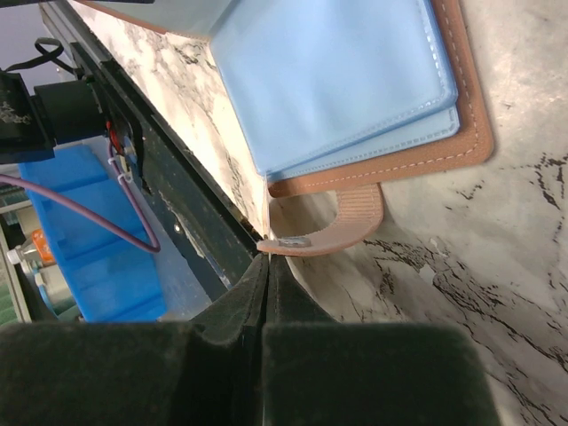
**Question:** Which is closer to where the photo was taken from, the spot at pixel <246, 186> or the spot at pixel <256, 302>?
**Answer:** The spot at pixel <256, 302>

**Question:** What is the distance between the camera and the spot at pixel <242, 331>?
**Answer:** 0.070 m

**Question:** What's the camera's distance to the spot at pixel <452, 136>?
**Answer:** 0.090 m

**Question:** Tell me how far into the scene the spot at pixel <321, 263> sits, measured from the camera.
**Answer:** 0.169 m

